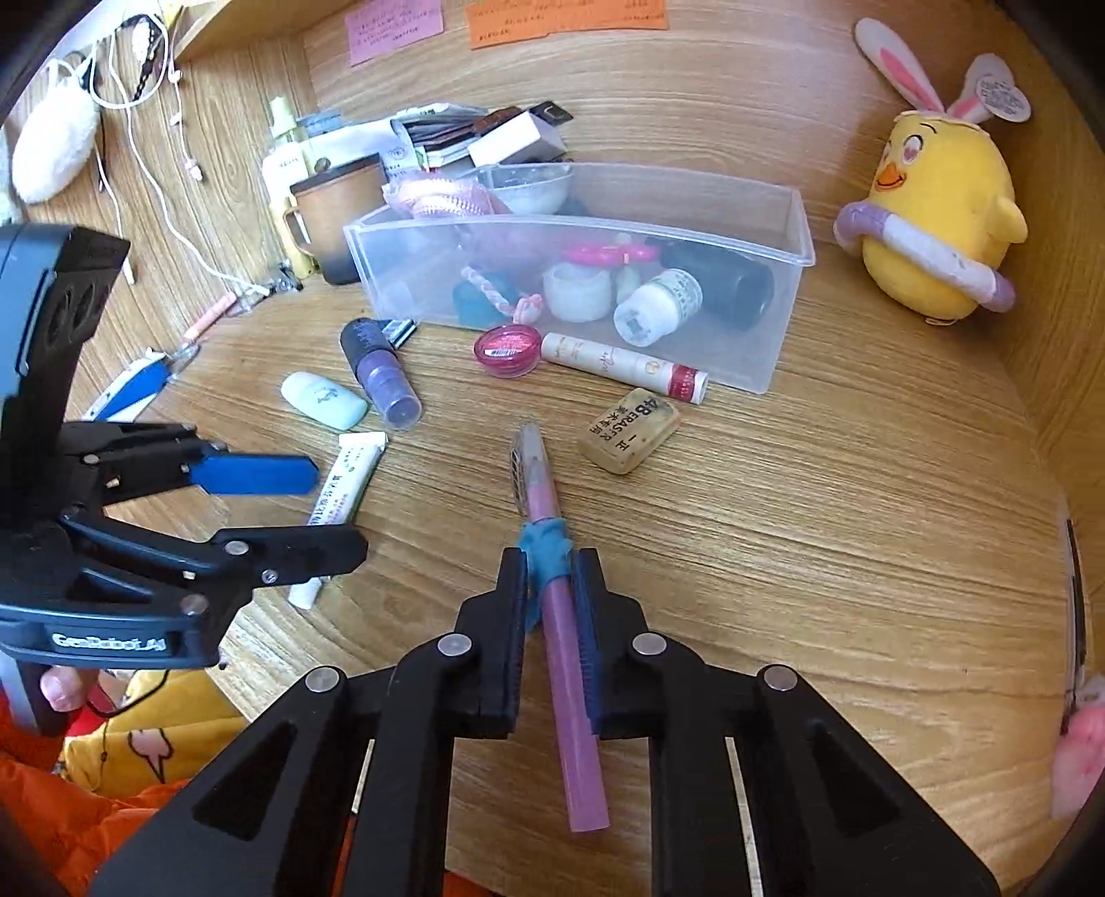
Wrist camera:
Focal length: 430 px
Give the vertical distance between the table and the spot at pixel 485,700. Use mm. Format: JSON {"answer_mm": 49}
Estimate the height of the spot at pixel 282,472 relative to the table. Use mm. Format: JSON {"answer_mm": 18}
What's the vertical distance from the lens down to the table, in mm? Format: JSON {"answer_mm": 127}
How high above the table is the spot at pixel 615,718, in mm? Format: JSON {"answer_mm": 46}
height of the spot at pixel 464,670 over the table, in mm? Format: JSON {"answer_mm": 48}
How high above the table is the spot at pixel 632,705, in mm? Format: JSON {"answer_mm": 46}
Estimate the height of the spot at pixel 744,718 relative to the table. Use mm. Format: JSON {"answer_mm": 45}
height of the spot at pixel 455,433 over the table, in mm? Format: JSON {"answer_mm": 0}
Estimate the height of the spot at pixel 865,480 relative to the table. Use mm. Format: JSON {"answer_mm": 0}
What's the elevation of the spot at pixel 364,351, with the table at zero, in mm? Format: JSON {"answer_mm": 24}
